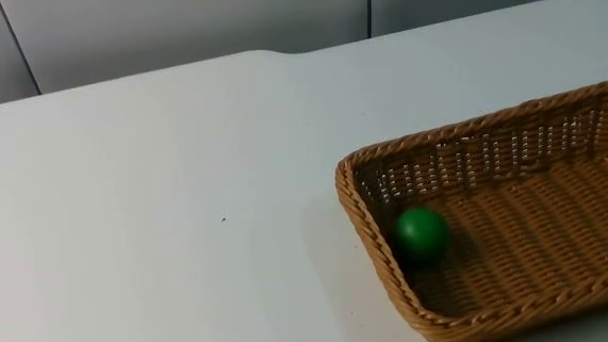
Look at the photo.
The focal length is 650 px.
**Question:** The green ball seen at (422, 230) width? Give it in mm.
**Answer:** Just about 42 mm.

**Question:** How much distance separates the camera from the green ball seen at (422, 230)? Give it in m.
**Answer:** It's 0.495 m away.

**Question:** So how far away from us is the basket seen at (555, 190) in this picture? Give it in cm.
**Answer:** Somewhere near 56.6 cm.

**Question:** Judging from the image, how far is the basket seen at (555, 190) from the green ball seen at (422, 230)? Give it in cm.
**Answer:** About 14.7 cm.

